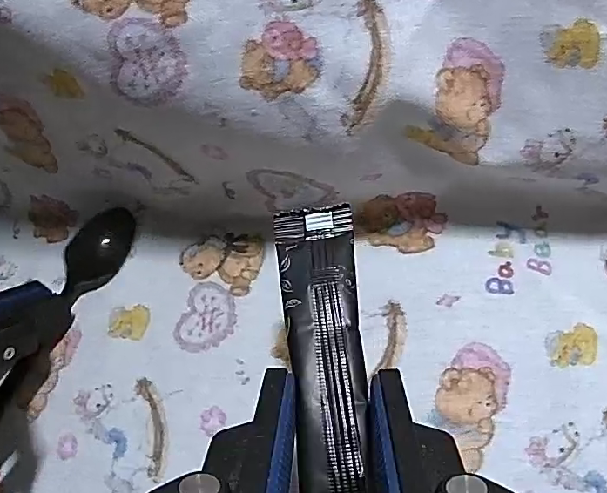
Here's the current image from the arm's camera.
[request] i need the depth for the spot at (138, 466)
[reply] 0.177 metres
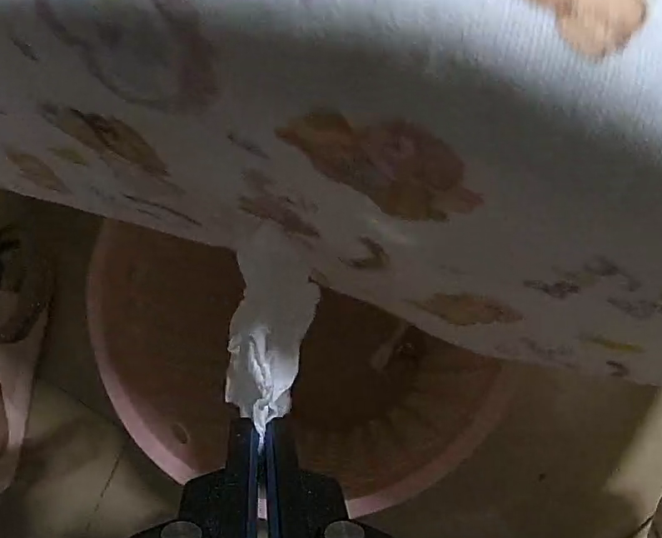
[request] i need the depth for the spot at (372, 508)
[reply] 0.229 metres
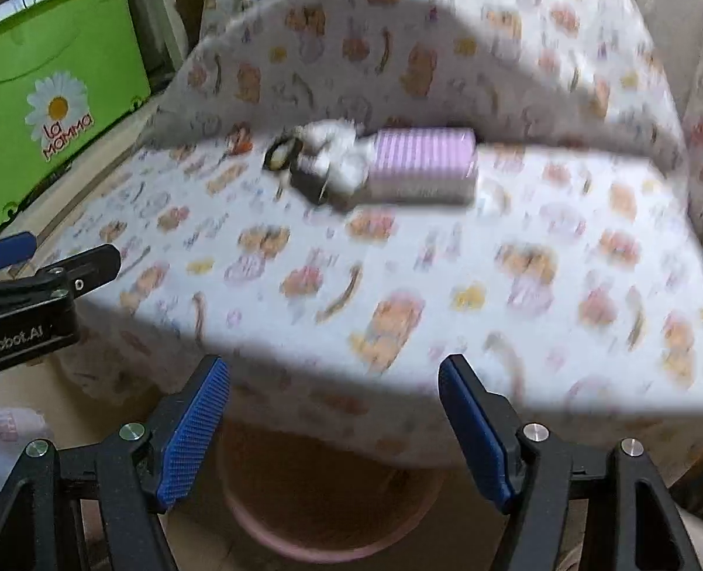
[request] i need the depth for the spot at (339, 147)
[reply] 0.261 metres
